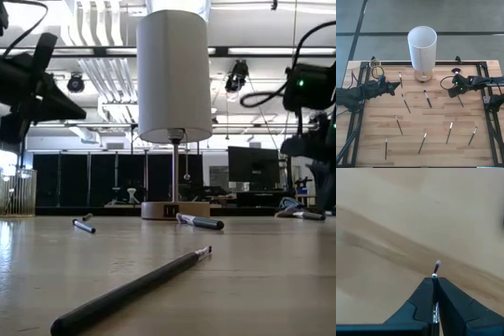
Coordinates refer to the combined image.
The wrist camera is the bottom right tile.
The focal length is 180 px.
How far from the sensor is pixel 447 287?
0.089 m

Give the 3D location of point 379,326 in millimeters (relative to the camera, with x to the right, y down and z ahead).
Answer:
(-8, 15, 35)

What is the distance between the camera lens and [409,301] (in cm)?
7.2

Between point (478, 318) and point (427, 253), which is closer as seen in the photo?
point (478, 318)

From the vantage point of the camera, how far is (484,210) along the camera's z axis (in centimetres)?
12.0

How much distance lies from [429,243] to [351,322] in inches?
3.37

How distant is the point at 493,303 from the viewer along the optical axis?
12.0cm

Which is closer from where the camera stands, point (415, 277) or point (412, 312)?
point (412, 312)

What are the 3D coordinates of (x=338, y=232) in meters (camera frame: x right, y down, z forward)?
(-0.063, -0.015, 0.137)

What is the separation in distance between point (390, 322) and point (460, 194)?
3.82 inches

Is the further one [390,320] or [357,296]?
[357,296]

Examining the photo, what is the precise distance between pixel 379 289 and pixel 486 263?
0.079 metres

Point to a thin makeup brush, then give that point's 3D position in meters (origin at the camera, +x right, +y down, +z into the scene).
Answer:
[436, 270], at (0.011, 0.013, 0.123)

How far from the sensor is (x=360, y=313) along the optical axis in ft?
0.446

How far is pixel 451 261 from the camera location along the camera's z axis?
4.89 inches

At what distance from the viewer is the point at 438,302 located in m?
0.096

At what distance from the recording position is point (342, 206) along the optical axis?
13.6 cm
